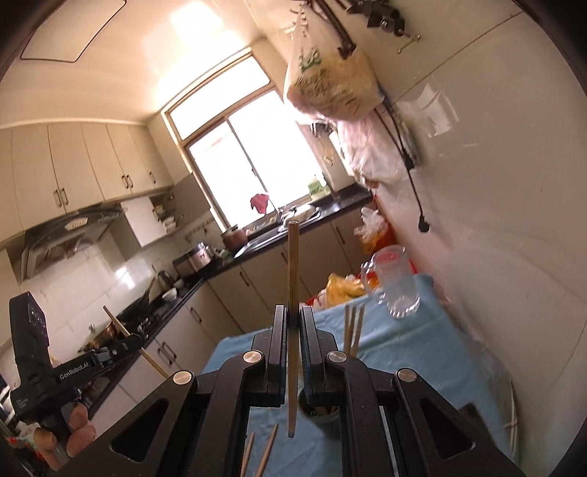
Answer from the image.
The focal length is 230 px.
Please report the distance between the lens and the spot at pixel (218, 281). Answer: 69.4 inches
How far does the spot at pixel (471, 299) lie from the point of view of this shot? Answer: 17.4 inches
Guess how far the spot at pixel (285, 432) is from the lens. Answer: 12.9 inches
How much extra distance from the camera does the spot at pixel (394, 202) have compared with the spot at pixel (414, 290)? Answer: 17.8 inches
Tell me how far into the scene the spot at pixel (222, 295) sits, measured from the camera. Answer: 71.2 inches
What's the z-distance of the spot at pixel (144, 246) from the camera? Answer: 63.8 inches
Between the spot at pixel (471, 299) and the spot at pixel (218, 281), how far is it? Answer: 66.7 inches
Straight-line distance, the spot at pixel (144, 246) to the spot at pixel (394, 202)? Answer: 72.3 inches
